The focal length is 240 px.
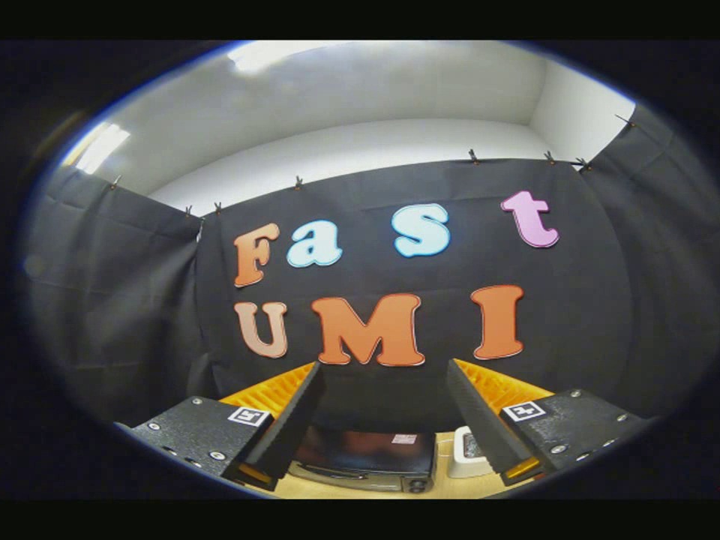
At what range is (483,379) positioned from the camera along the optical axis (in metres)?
0.100

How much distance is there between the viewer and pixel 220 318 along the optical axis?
0.843 metres

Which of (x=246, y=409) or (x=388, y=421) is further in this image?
(x=388, y=421)

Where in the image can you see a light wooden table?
[437, 487]

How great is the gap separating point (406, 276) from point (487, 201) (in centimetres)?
36.5

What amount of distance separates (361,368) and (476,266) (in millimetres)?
442

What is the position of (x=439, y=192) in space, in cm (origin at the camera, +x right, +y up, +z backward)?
(24.9, 24.2, -64.6)

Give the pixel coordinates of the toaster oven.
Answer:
(366, 457)

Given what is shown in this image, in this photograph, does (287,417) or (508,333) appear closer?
(287,417)

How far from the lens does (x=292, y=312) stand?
0.734 m

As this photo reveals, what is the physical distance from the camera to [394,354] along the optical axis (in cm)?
61.4

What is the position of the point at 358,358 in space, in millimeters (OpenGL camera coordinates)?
(-3, -253, -646)

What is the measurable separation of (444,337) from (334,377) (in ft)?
1.136

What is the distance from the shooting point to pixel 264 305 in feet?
2.537

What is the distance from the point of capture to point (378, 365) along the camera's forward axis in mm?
625

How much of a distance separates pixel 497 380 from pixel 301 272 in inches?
27.71

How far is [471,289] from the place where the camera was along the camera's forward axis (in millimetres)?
580

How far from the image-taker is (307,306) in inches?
28.31

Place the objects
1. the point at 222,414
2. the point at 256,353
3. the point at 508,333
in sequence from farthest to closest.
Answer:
the point at 256,353
the point at 508,333
the point at 222,414
